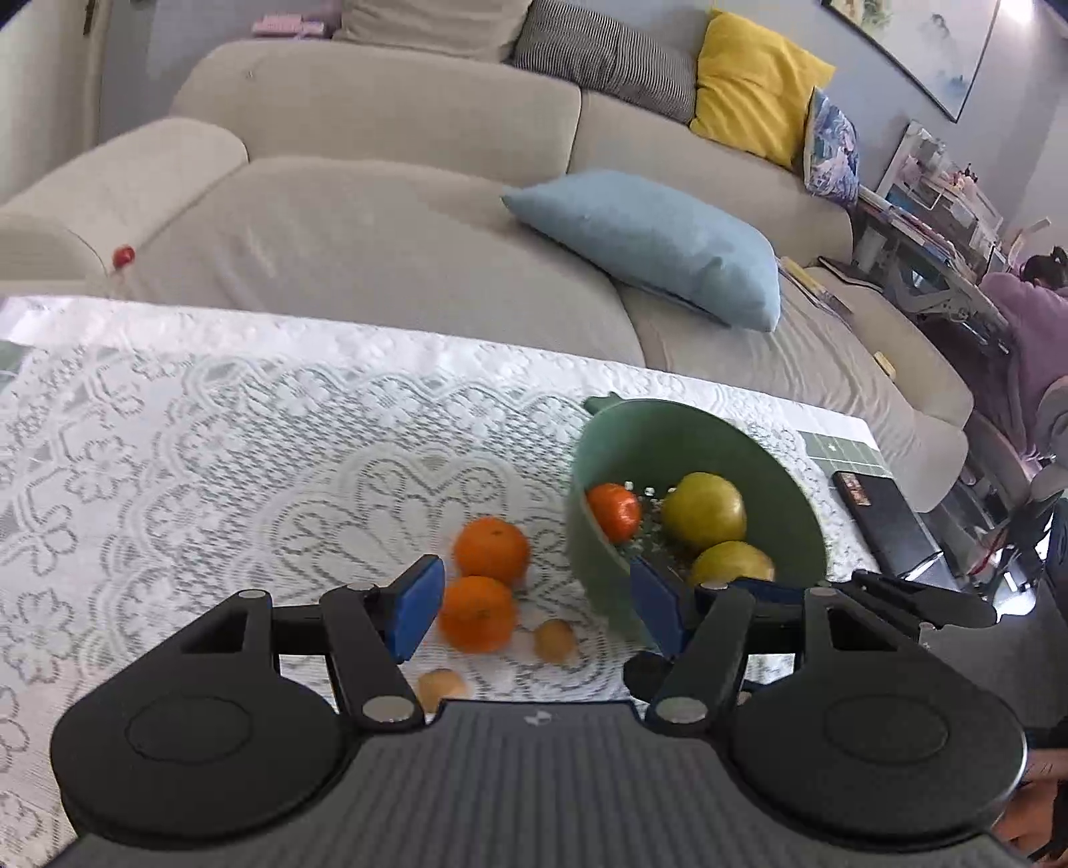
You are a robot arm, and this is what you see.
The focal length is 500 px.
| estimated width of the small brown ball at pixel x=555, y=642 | 2.5 cm |
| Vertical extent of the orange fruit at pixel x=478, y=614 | 3.9 cm |
